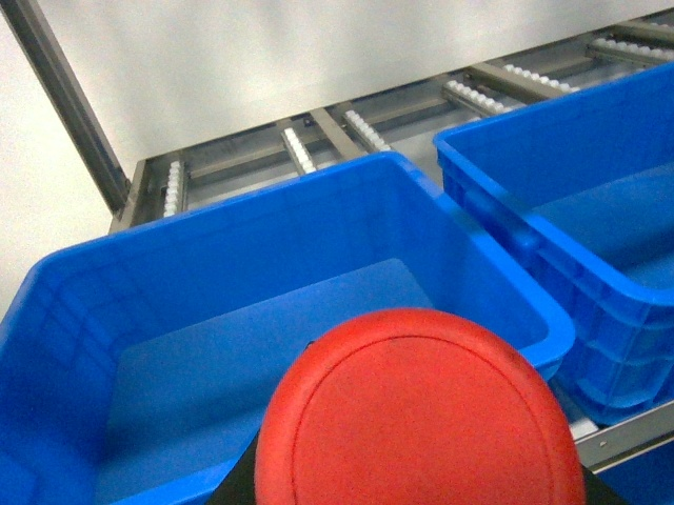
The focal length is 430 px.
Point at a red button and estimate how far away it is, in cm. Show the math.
Location: (416, 416)
Opposite edges: (269, 406), (559, 406)
Size in pixels = 559 - 269 = 290 px
Physical size ≈ 4.8 cm
Depth = focal length · physical size / size in pixels = 430 · 4.8 / 290 = 7.1 cm
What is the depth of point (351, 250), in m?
0.549
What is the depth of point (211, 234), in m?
0.477
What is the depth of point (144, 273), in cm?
48.2
